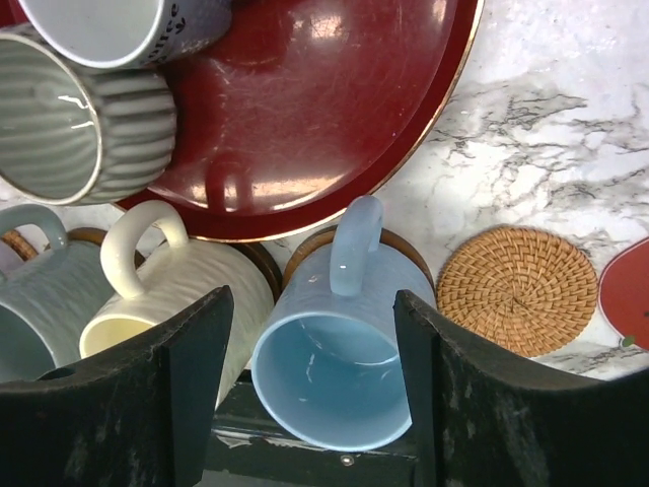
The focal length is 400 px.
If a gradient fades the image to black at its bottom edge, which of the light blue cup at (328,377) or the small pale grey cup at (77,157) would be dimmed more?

the light blue cup

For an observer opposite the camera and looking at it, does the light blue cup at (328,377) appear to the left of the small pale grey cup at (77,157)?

yes

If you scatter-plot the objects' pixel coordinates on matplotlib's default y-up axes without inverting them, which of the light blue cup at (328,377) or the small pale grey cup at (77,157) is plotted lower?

the small pale grey cup

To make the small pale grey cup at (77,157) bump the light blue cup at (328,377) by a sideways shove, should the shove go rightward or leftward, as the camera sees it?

rightward

